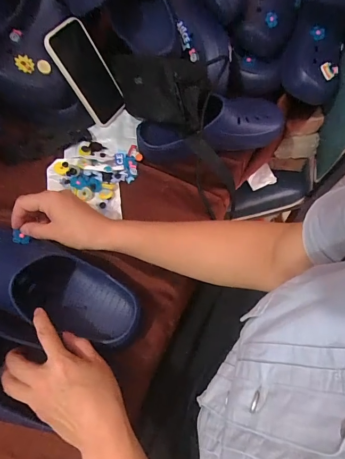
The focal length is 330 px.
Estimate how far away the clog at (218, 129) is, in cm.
57.6
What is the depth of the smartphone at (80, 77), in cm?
58.4
